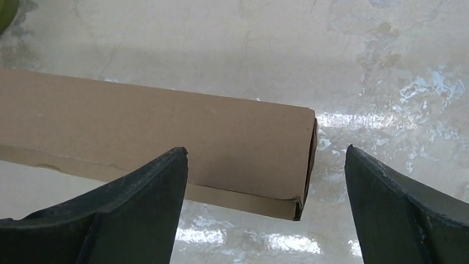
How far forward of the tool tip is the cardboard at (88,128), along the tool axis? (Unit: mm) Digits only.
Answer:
37
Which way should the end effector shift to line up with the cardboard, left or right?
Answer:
left
